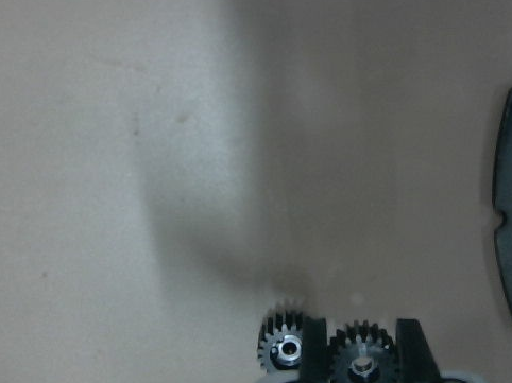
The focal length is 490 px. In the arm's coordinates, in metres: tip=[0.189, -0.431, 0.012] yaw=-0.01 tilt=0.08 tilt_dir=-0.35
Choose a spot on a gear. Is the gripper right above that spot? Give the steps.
Gear: at (363, 365)
Where the gripper would land: (353, 324)
Offset right in the image ≈ -0.002 m
Offset up in the image ≈ 0.006 m (measured parallel to the ground, though from here the point appears below the landing spot)
Image right, in the arm's axes = (cos(yaw), sin(yaw)) = (cos(-0.01), sin(-0.01)) = (1.000, -0.010)
Image up, in the arm's axes = (-sin(yaw), cos(yaw)) = (0.010, 1.000)
Move = offset right × image right + offset up × image up = -0.002 × (1.000, -0.010) + 0.006 × (0.010, 1.000) = (-0.002, 0.006) m
New position = tip + move = (0.189, -0.431) + (-0.002, 0.006) = (0.187, -0.425) m
Length of the move = √((-0.002)² + 0.006²) = 0.006 m
Lined up (within 0.02 m)? 0.006 < 0.02, so yes
